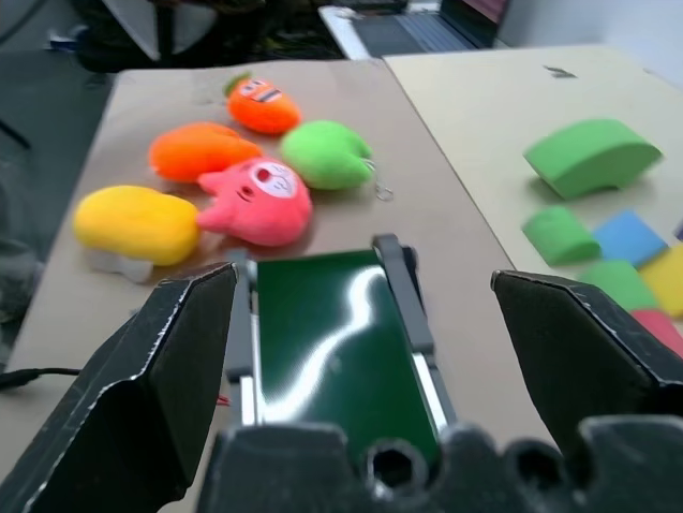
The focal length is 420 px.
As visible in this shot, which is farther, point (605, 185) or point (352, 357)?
point (605, 185)

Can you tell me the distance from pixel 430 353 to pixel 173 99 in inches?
18.74

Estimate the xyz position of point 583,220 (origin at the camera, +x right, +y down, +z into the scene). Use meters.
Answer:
(0.224, -0.033, 0.392)

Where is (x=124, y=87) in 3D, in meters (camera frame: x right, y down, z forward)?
(-0.286, -0.223, 0.551)

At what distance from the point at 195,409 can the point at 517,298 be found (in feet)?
0.223

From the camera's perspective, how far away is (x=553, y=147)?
398 mm

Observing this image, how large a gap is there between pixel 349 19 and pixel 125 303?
0.940 meters

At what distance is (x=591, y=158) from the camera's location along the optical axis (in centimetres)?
38.0

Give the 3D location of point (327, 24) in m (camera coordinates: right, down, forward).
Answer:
(-0.033, -0.551, 0.998)

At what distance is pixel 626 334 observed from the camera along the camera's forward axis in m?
0.066

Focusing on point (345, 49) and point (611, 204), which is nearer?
point (611, 204)

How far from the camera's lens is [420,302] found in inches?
9.76

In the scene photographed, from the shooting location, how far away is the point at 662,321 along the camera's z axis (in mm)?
280

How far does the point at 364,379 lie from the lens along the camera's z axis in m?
0.212

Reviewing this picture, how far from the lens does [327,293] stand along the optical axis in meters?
0.248

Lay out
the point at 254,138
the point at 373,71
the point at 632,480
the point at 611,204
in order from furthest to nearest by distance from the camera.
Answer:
the point at 373,71 > the point at 254,138 > the point at 611,204 > the point at 632,480

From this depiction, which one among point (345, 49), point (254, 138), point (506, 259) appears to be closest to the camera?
point (506, 259)

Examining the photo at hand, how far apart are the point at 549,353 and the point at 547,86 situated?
618mm

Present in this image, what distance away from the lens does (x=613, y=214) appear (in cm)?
39.8

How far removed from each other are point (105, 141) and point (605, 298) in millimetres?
514

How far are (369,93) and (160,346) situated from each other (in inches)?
21.60

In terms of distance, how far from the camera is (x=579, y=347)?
0.072 meters

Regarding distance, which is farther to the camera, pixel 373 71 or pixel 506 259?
pixel 373 71
